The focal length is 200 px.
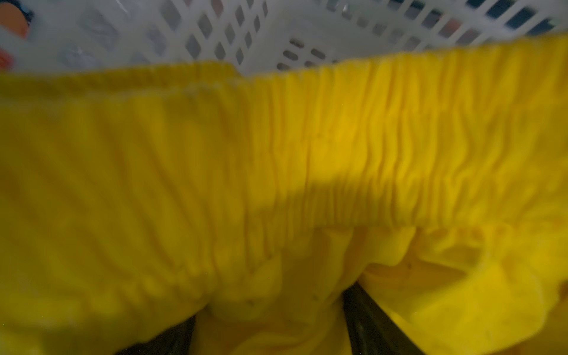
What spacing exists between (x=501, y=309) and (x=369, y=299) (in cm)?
4.9

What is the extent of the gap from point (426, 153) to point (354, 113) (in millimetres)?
21

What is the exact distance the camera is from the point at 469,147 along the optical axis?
0.161 feet

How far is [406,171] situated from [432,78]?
0.84 inches

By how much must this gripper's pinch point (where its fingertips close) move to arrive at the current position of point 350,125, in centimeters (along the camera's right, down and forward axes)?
(2.1, -6.4, -4.4)

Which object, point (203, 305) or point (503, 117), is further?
point (203, 305)

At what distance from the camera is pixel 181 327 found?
6.3cm

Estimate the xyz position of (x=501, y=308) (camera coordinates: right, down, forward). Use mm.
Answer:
(82, 43, 70)

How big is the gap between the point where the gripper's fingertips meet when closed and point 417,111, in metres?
0.089

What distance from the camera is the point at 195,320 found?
7.1 cm

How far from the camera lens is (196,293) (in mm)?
65

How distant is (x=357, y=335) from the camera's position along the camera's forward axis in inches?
2.76

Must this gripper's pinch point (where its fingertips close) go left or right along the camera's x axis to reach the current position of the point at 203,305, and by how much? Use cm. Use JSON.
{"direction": "left", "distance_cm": 2.3}

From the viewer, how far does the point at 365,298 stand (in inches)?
2.68

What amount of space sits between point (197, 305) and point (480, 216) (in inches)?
3.51

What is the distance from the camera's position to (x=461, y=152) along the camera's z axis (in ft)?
0.162

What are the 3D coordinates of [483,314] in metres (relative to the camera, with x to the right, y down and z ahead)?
(0.076, 0.045, 0.071)

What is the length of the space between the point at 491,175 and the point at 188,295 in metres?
0.091

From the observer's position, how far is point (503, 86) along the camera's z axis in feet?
0.149

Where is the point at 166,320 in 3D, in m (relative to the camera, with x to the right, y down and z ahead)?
(-0.033, 0.041, 0.061)

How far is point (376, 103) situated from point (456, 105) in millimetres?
19

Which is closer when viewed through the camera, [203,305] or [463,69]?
[463,69]

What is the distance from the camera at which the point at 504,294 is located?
6.8 cm
